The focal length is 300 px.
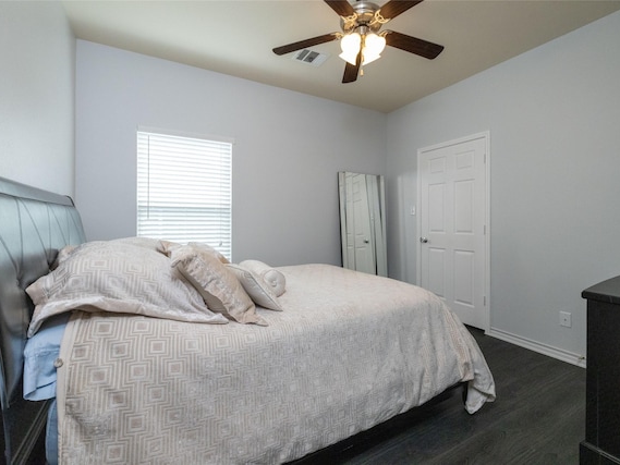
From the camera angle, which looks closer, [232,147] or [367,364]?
[367,364]

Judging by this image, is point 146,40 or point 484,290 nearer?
point 146,40

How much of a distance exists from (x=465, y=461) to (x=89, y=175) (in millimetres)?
3512

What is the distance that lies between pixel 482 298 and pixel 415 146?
2.08m

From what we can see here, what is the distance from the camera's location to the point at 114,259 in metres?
1.21

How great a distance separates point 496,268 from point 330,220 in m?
1.98

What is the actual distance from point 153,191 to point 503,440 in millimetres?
3359

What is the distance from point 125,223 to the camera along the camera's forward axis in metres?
2.95

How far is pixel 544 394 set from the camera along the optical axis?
2050 mm

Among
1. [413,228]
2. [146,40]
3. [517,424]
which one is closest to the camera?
[517,424]

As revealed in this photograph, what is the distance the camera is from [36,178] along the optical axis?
174 cm

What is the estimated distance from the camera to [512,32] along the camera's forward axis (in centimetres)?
253

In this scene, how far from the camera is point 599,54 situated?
2380mm

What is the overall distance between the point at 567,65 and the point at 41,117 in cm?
395

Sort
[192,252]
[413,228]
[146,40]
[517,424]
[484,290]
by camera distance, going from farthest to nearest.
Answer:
1. [413,228]
2. [484,290]
3. [146,40]
4. [517,424]
5. [192,252]

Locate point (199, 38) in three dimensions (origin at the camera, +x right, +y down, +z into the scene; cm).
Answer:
(-96, -170, 268)

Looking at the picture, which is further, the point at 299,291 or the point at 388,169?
the point at 388,169

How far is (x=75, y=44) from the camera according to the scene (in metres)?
2.71

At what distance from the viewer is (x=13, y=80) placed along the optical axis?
4.54ft

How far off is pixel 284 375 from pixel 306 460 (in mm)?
392

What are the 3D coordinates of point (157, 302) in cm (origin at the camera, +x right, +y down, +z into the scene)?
(-60, 28, 122)

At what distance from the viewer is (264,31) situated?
2.56 m

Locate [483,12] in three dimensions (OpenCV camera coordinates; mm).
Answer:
(1331, -1687, 2281)
